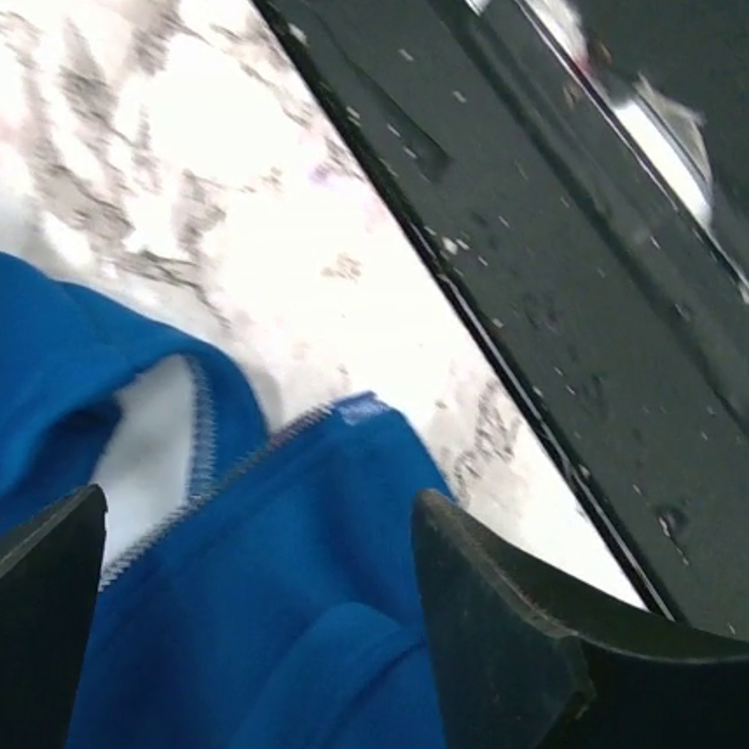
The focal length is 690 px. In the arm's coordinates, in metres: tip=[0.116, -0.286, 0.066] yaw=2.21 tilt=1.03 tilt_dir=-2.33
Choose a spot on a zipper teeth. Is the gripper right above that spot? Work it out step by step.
Zipper teeth: at (320, 412)
Spot straight below the gripper: (310, 508)
Offset right in the picture ≈ 0.002 m
Offset up in the picture ≈ 0.027 m
Picture right, in the arm's axes = (cos(yaw), sin(yaw)) = (cos(2.21), sin(2.21)) = (-0.597, 0.803)
Picture up, in the arm's axes = (-sin(yaw), cos(yaw)) = (-0.803, -0.597)
Move = offset right × picture right + offset up × picture up = 0.002 × (-0.597, 0.803) + 0.027 × (-0.803, -0.597) = (-0.023, -0.015) m
Target = tip + move = (0.116, -0.286) + (-0.023, -0.015) = (0.093, -0.301) m
Distance to move = √((-0.023)² + (-0.015)²) = 0.027 m
Lined up (within 0.02 m)? 0.027 ≥ 0.02, so no
